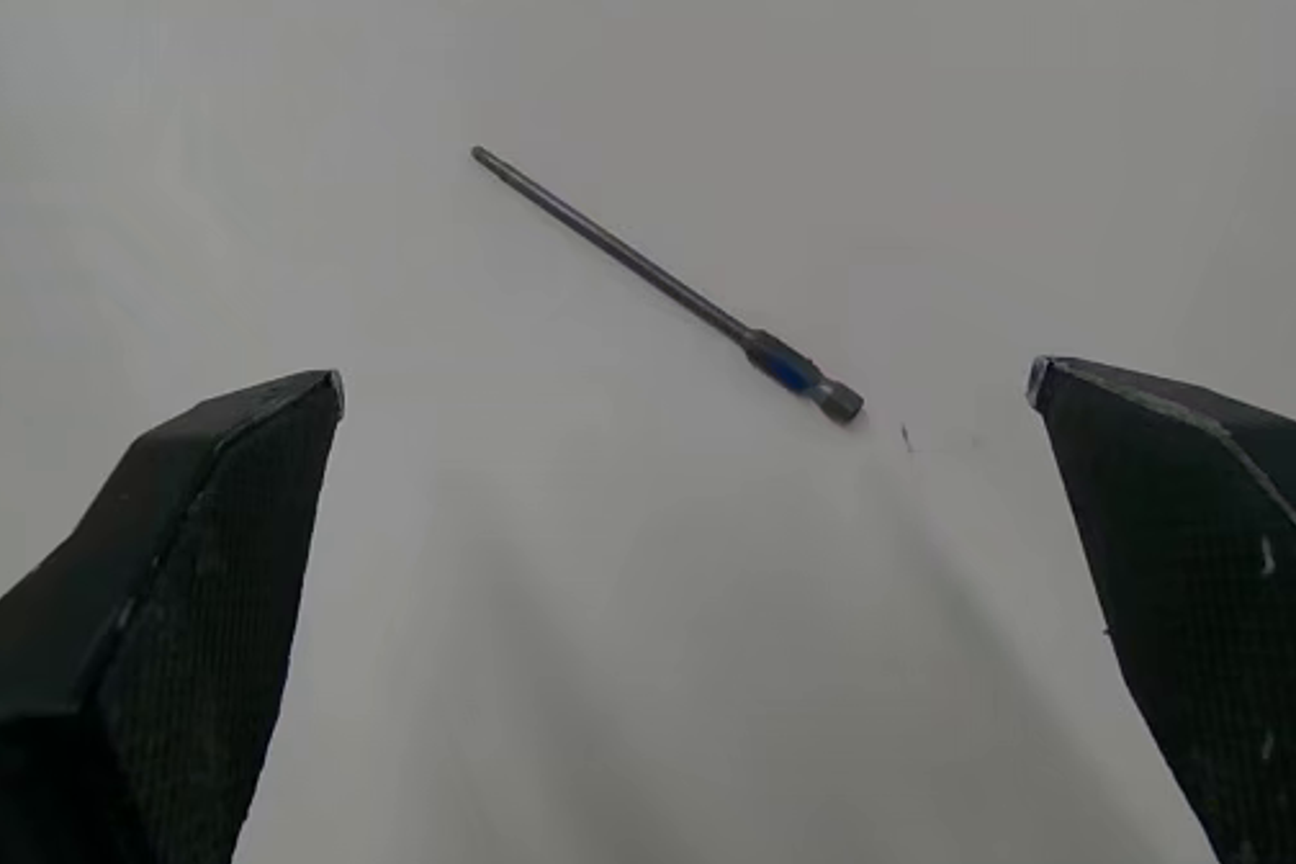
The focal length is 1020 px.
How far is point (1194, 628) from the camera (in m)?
0.07
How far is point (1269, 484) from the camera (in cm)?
6.8
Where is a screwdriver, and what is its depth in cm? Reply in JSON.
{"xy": [770, 356], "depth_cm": 19.4}
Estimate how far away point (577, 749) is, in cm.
15.6
